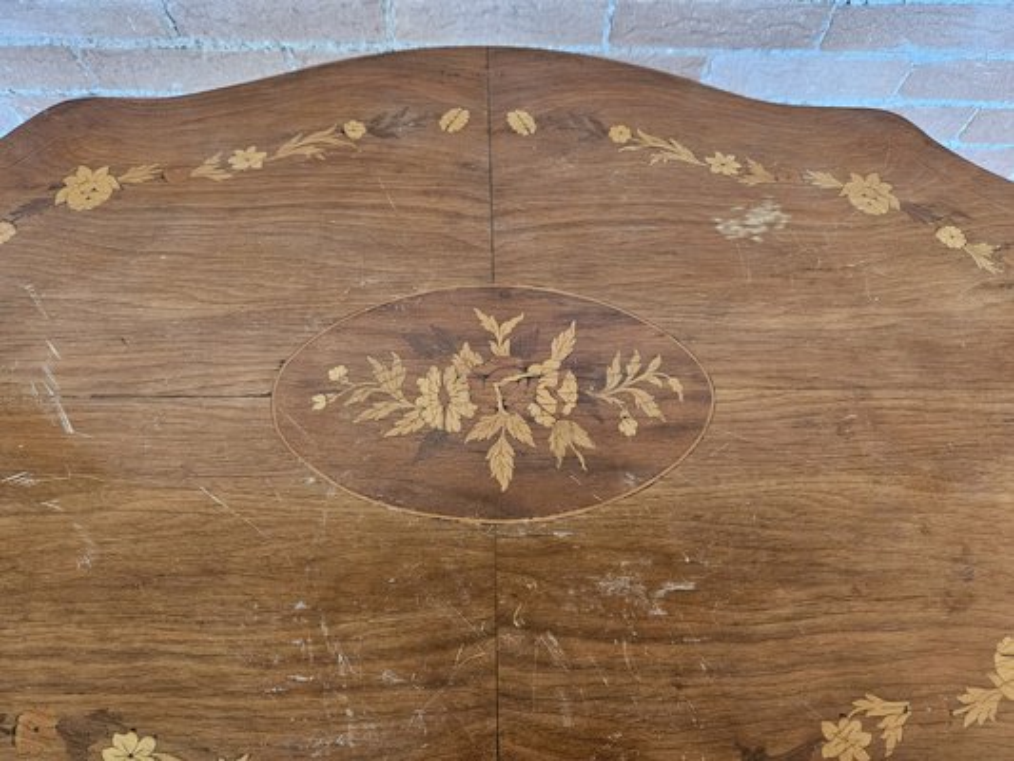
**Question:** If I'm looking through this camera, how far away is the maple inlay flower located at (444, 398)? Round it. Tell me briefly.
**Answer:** Its depth is about 4 feet.

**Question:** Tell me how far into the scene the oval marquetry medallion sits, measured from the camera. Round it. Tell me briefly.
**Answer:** It's 4 feet away.

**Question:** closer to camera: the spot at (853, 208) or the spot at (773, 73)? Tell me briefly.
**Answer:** Pretty sure it's the spot at (853, 208).

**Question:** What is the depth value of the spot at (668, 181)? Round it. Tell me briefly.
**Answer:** About 4 feet.

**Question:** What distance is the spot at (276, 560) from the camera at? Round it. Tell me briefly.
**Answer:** Depth: 4 feet.

